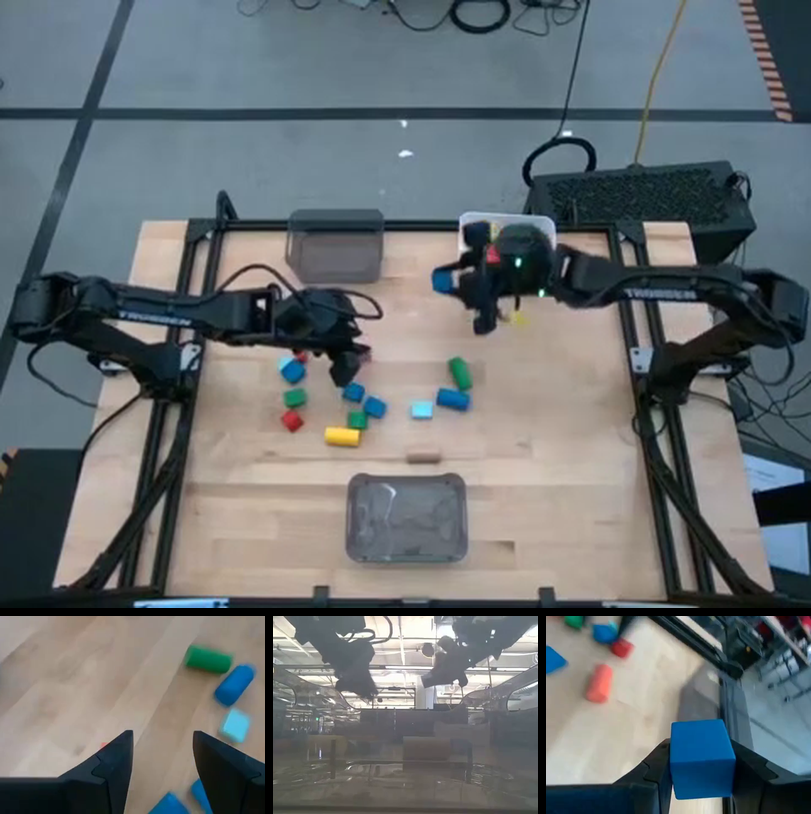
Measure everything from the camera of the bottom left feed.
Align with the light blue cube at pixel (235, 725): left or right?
Right, as far as I can tell.
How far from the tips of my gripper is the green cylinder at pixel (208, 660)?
Around 19 cm to the green cylinder at pixel (208, 660).
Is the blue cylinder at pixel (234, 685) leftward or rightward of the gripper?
Right for the blue cylinder at pixel (234, 685).
